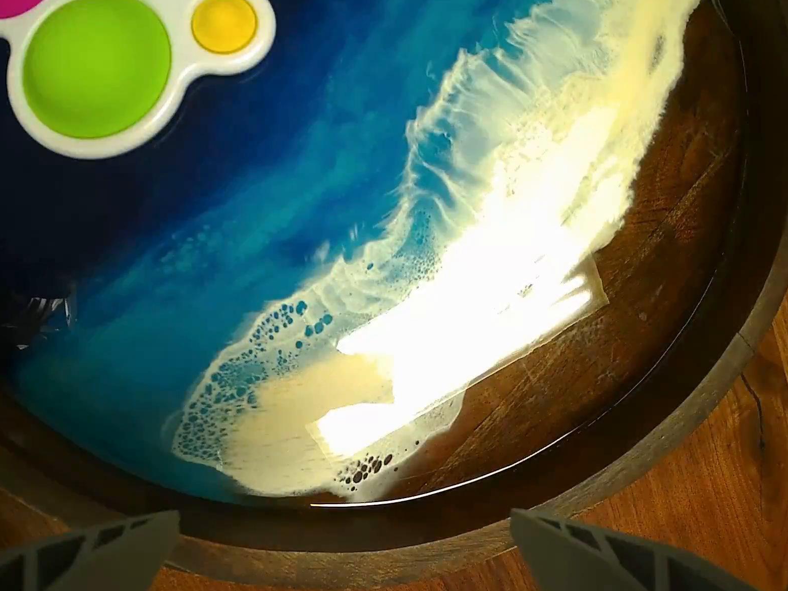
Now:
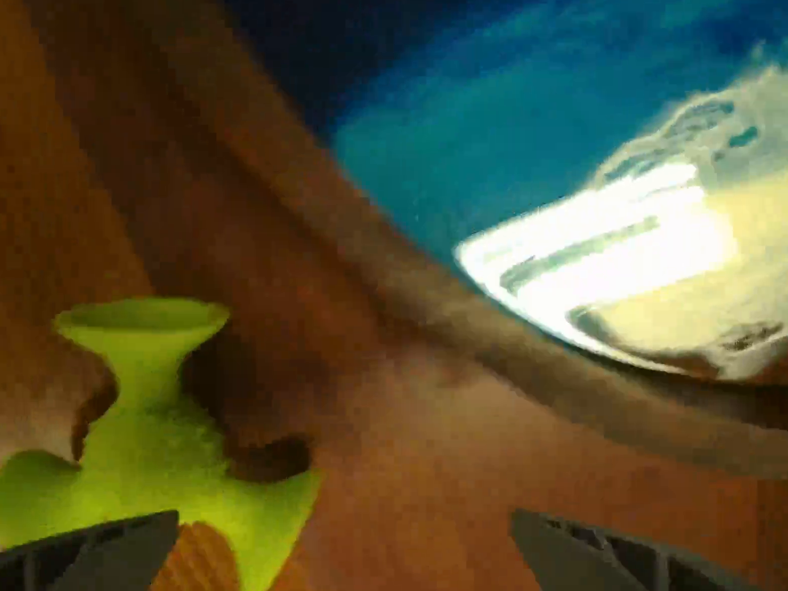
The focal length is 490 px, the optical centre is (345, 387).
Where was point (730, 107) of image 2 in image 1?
[302, 306]
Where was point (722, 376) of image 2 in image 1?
[350, 503]
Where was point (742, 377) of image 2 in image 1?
[369, 500]
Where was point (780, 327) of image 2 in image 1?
[391, 458]
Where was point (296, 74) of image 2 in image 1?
out of view
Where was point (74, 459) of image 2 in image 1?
out of view
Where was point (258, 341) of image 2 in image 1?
[3, 517]
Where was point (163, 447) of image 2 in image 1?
out of view
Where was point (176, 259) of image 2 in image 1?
out of view
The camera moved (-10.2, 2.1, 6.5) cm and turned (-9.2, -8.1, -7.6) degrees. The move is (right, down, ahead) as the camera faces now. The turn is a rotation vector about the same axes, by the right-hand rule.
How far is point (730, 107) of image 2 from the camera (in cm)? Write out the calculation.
Match in image 1: (302, 306)
Lens distortion: too large to triangulate
Depth by eye ~ 12.8 cm
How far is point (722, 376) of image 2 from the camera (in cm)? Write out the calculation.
Match in image 1: (350, 503)
Lens distortion: too large to triangulate
Depth by eye ~ 15.5 cm
